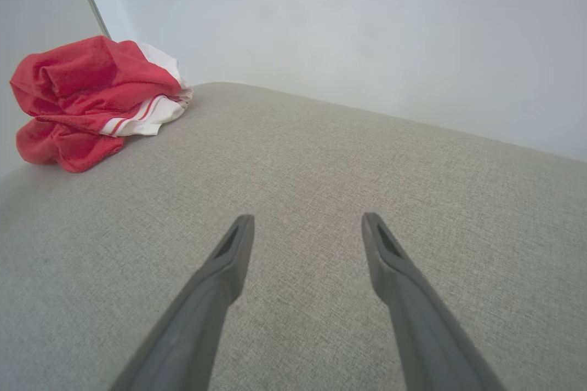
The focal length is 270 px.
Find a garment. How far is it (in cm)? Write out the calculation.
Location: (86, 90)
Edge pixels: (31, 120), (181, 77)
Size in the image = √((181 − 31)² + (120 − 77)²) = 156 px
Actual size ≈ 18.0 cm
Depth = focal length × actual size / size in the image = 270 × 18.0 / 156 = 31.2 cm
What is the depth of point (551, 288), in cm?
16.8
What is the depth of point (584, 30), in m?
0.325
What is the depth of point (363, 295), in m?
0.176
